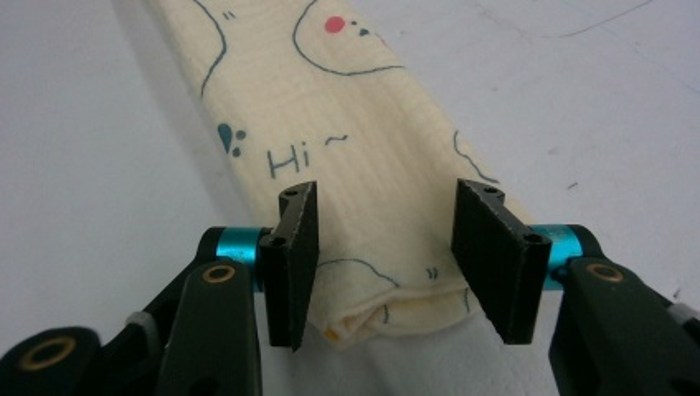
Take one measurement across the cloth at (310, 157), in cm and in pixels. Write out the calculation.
True size ≈ 6.8 cm
Endpoints: (246, 192), (428, 94)
Size in pixels = sqrt((428 - 246)^2 + (192 - 94)^2) = 207 px
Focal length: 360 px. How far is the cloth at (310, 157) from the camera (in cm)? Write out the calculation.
Depth = focal length * true size / size in pixels = 360 * 6.8 / 207 = 11.8 cm
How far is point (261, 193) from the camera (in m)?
0.10
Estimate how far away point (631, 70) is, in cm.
15.0
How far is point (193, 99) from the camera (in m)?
0.14
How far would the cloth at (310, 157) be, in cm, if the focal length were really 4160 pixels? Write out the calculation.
Depth = focal length * true size / size in pixels = 4160 * 6.8 / 207 = 136.7 cm
